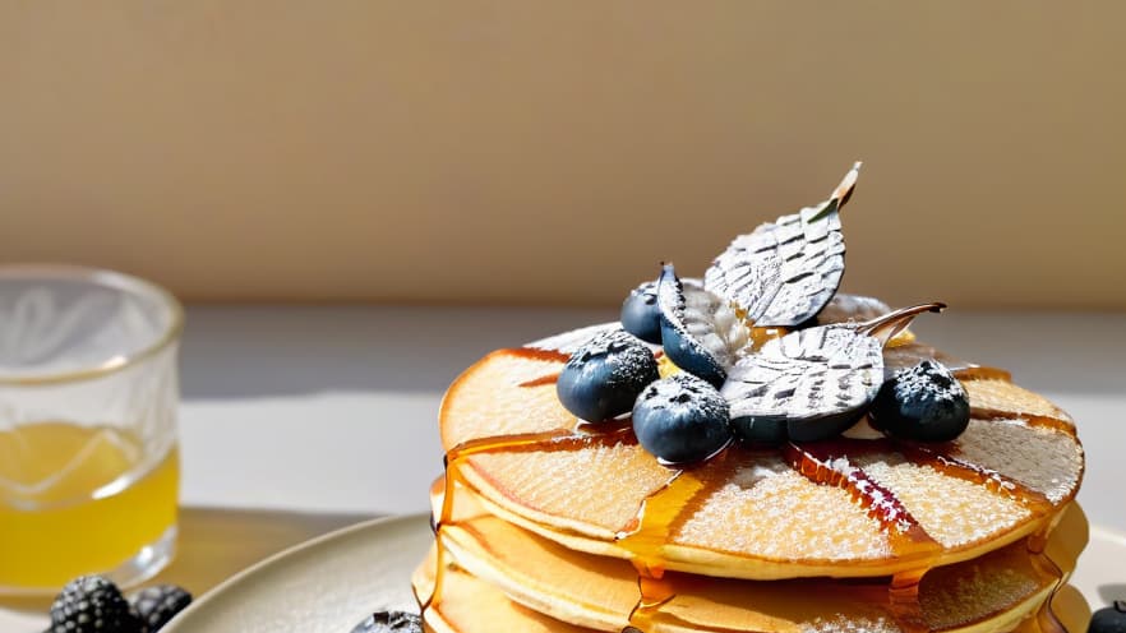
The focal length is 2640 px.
Prompt: How long is the top pancake located at (x=760, y=481) please?
1. 3.2 centimeters
2. 11.3 centimeters
3. 6.0 centimeters
4. 1.7 centimeters
Response: 2

Prompt: what depth is the stack of pancakes located at (x=746, y=632) at
1. 25.1 centimeters
2. 46.3 centimeters
Response: 2

